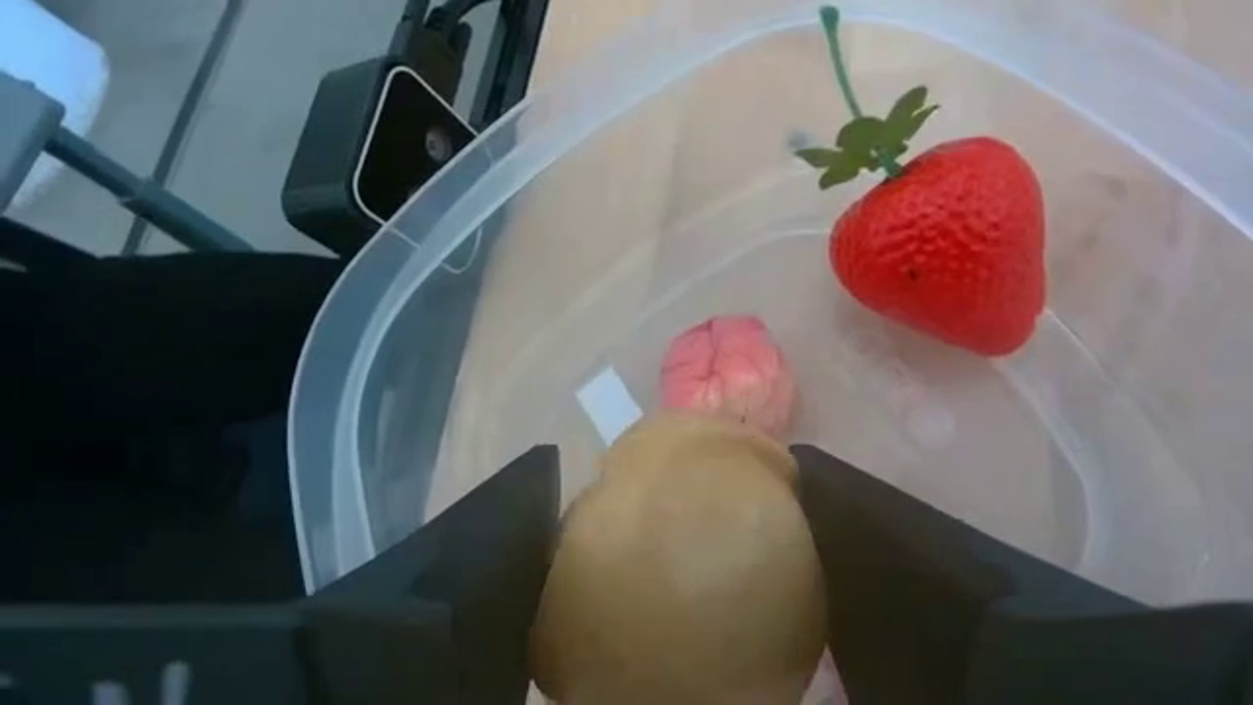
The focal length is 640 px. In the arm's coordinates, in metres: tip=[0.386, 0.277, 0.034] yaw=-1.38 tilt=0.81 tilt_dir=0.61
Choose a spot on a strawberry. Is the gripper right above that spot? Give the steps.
Strawberry: at (934, 239)
Where the gripper would land: (682, 463)
Offset right in the picture ≈ 0.046 m
Offset up in the picture ≈ 0.038 m
Picture right, in the arm's axes = (cos(yaw), sin(yaw)) = (cos(-1.38), sin(-1.38)) = (0.190, -0.982)
Picture up, in the arm's axes = (-sin(yaw), cos(yaw)) = (0.982, 0.190)
Move = offset right × picture right + offset up × picture up = 0.046 × (0.190, -0.982) + 0.038 × (0.982, 0.190) = (0.046, -0.038) m
Target = tip + move = (0.386, 0.277) + (0.046, -0.038) = (0.432, 0.239) m
Length of the move = √(0.046² + (-0.038)²) = 0.060 m
Lined up (within 0.02 m)? 0.060 ≥ 0.02, so no
